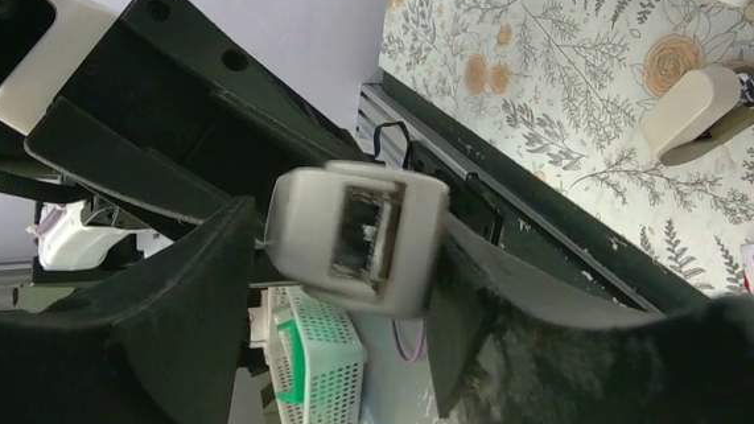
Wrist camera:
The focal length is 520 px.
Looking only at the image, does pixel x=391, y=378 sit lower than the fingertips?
Yes.
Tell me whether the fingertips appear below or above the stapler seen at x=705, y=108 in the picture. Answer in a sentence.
In the picture, the fingertips are below the stapler seen at x=705, y=108.
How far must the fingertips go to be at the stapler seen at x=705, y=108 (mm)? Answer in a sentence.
The distance separating the stapler seen at x=705, y=108 from the fingertips is 207 mm.
